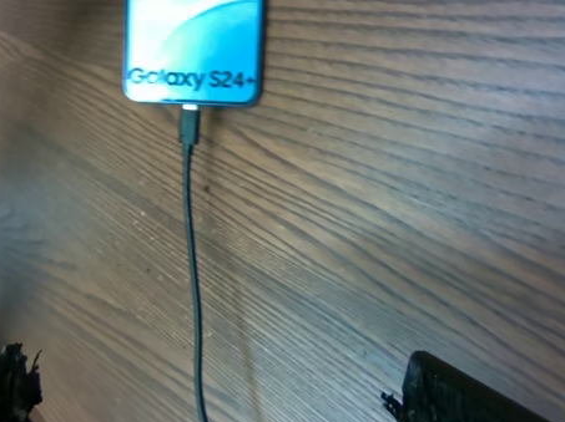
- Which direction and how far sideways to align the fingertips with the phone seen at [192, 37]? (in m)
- 0.019 m left.
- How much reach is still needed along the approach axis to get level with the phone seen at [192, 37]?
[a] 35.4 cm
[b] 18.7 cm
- b
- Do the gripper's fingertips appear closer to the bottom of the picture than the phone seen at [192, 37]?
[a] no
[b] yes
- b
